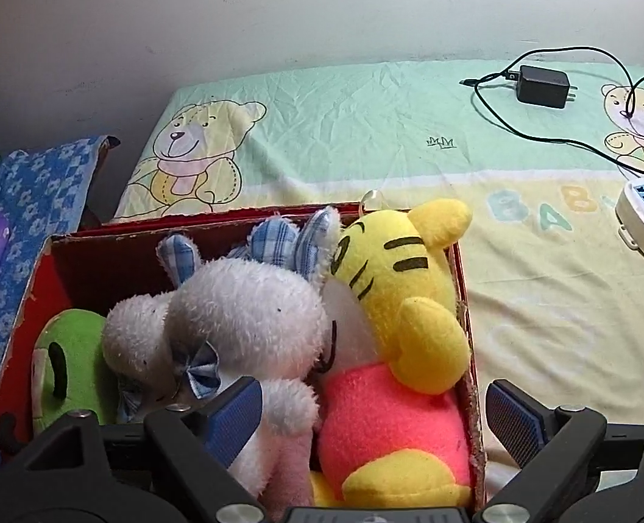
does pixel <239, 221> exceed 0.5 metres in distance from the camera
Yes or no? No.
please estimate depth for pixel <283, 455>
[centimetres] 20.0 centimetres.
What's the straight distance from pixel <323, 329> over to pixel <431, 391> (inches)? 2.3 inches.
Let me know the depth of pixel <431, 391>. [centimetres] 19.5 centimetres.
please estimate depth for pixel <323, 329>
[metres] 0.215 metres.
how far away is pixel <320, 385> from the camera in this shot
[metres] 0.238 metres.
